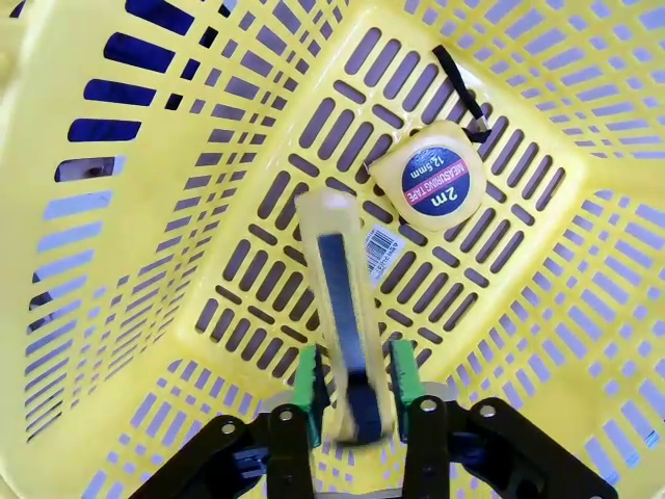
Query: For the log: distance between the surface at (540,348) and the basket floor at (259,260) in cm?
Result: 18.9 cm
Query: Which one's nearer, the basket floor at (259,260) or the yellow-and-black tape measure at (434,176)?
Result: The yellow-and-black tape measure
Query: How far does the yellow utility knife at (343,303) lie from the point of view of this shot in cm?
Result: 12.7 cm
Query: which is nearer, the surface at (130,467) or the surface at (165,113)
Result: The surface at (165,113)
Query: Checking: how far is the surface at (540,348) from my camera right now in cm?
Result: 19.1 cm
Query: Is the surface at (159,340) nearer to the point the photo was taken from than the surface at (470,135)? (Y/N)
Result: N
